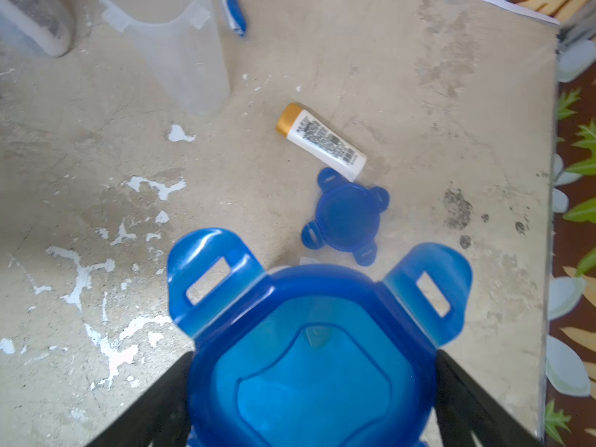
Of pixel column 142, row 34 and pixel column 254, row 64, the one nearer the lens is pixel column 142, row 34.
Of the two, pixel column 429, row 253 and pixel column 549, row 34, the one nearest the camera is pixel column 429, row 253.
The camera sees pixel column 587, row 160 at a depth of 38 cm.
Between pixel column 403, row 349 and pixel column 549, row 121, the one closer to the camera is pixel column 403, row 349.
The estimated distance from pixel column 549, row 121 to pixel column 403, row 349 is 52 cm.
